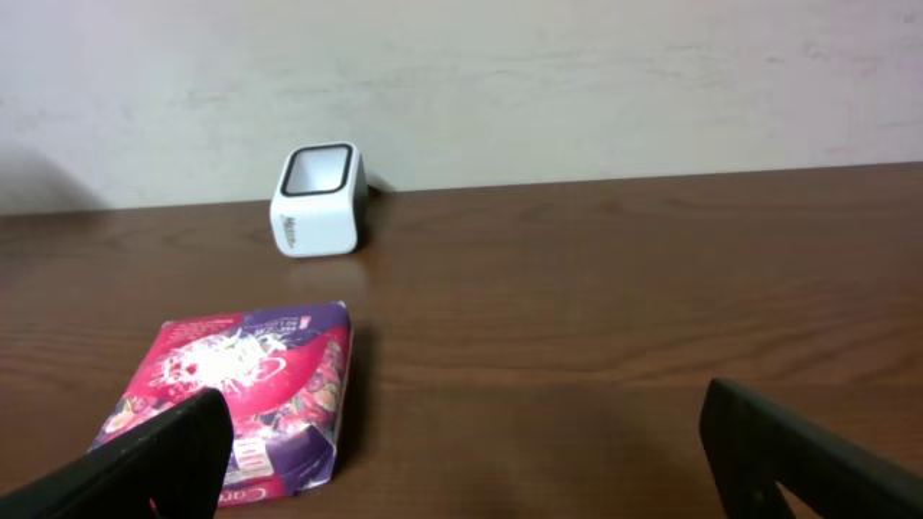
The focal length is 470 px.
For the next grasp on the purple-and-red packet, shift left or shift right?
left
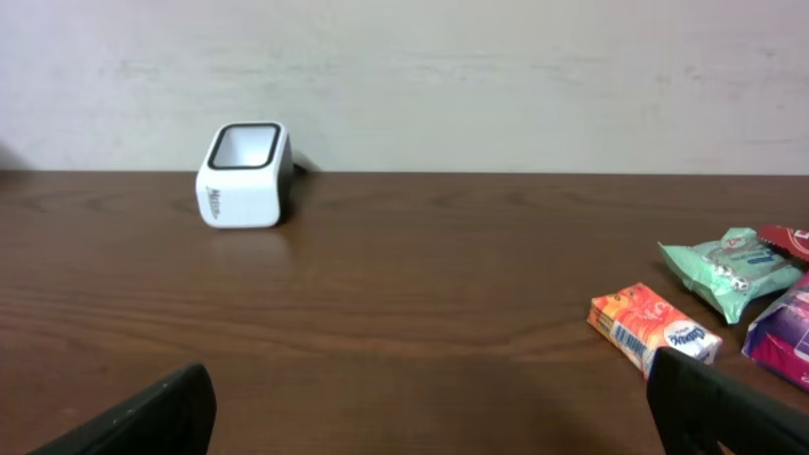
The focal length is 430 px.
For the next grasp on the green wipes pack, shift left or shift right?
right
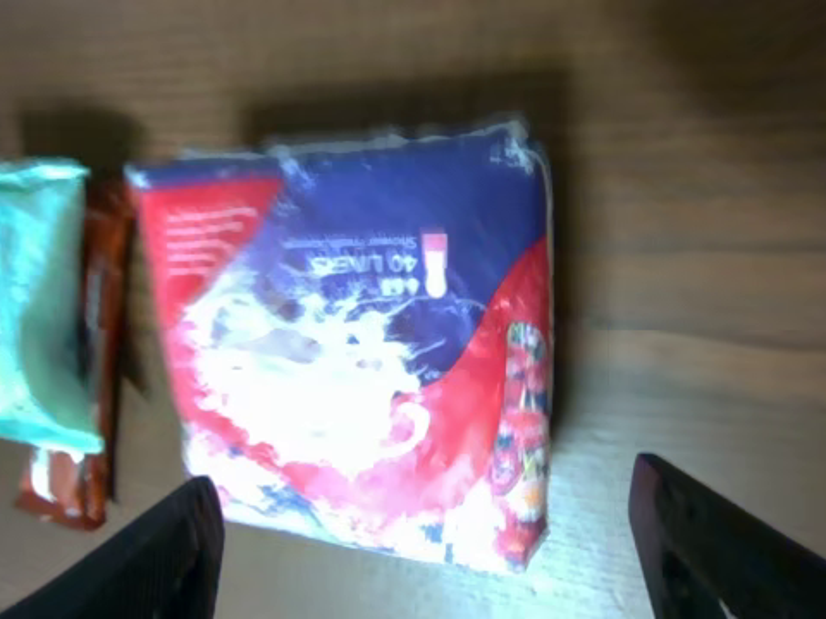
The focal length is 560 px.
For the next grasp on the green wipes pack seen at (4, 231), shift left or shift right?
left
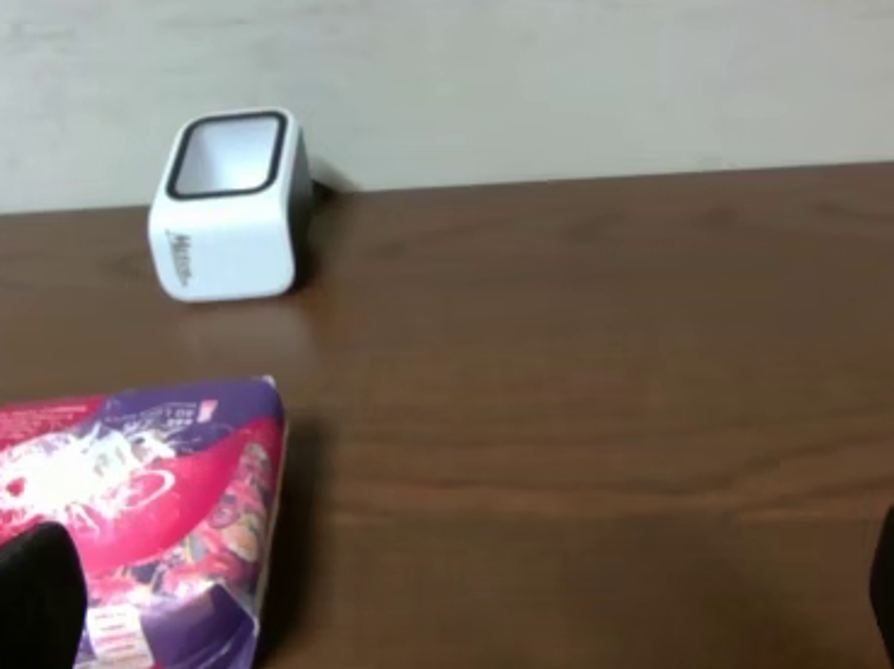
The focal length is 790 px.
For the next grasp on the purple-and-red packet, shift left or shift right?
left
